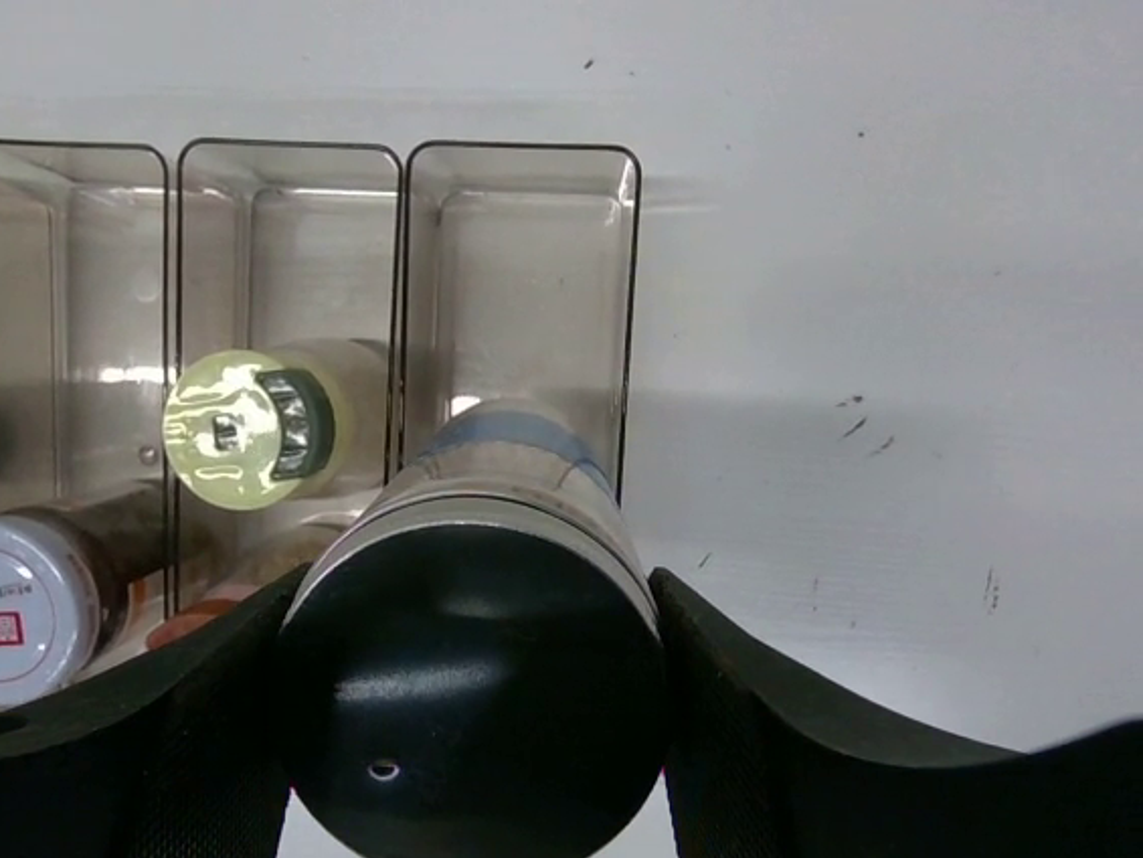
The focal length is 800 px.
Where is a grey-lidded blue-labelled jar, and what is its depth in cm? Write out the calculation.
Pixel: (476, 682)
Edge pixels: (349, 532), (636, 808)
Apparent span = sqrt((636 - 349)^2 + (808 - 532)^2) = 398 px
Real span ≈ 5.5 cm
Depth = focal length * real span / apparent span = 800 * 5.5 / 398 = 11.1 cm
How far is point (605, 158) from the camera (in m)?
0.281
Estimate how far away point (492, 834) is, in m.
0.110
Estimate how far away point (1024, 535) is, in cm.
32.3
